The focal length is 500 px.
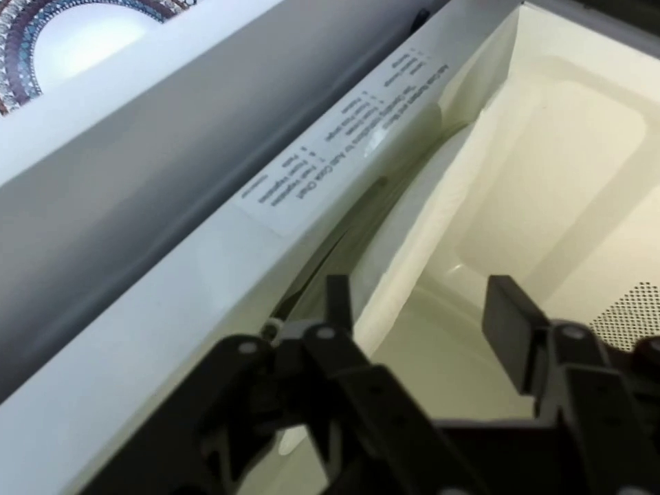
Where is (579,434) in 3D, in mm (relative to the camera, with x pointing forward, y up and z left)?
(83, -31, -41)

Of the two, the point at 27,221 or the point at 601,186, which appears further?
the point at 601,186

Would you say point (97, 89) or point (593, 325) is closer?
point (97, 89)

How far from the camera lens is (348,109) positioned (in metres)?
0.214

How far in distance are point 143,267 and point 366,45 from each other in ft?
0.510

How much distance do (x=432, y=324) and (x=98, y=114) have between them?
0.383 meters

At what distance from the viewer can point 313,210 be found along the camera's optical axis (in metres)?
0.182

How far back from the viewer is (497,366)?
453 millimetres

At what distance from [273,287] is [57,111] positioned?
8.8 centimetres

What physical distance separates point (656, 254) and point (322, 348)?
290 mm

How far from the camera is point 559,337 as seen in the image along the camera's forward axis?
0.123 meters

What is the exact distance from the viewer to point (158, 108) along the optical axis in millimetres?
153

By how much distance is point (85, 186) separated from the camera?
0.142 metres

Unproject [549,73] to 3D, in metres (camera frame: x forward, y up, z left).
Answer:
(0.290, 0.099, -0.126)

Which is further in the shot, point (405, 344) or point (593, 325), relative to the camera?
point (405, 344)

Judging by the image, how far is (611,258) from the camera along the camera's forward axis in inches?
13.41

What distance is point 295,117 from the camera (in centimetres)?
22.9
